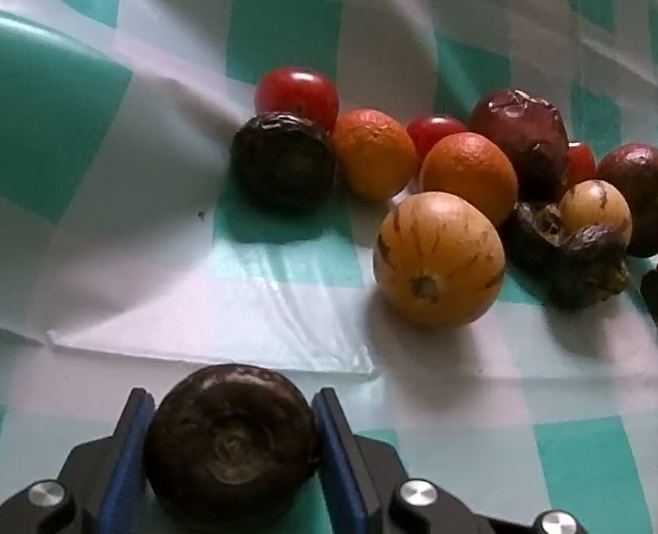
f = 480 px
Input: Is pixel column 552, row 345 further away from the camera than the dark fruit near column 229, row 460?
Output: yes
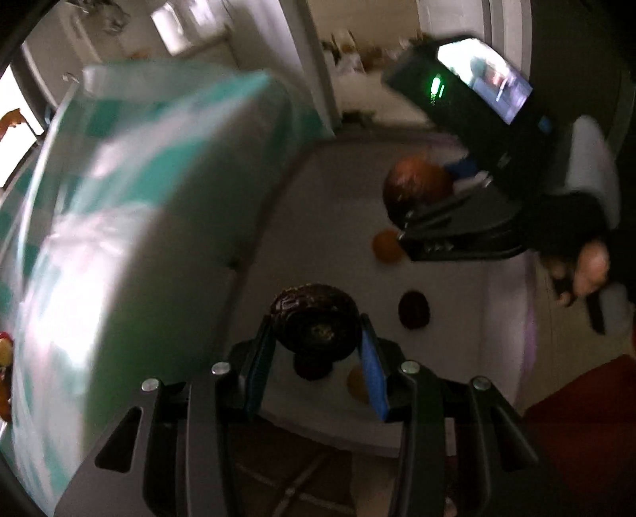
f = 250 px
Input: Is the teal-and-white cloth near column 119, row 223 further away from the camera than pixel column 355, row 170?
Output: no
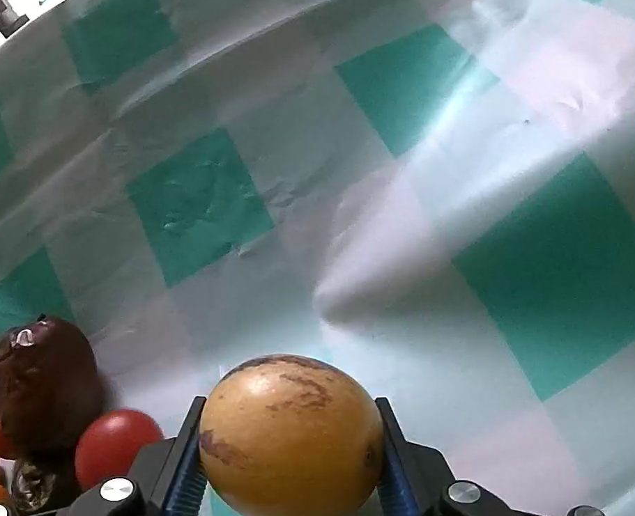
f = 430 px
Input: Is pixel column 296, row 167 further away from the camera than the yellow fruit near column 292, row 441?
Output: yes
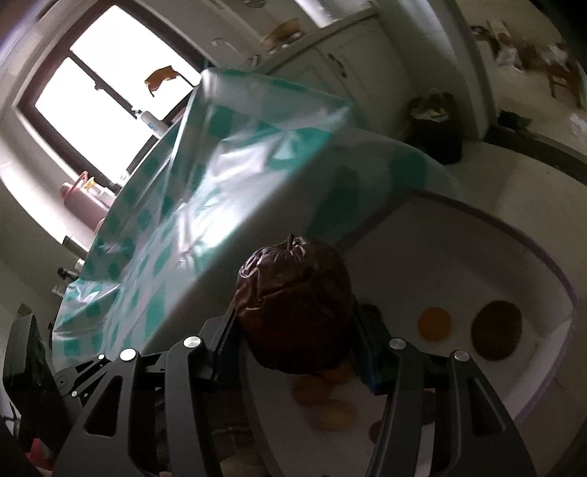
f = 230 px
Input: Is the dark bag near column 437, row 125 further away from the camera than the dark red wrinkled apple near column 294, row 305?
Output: yes
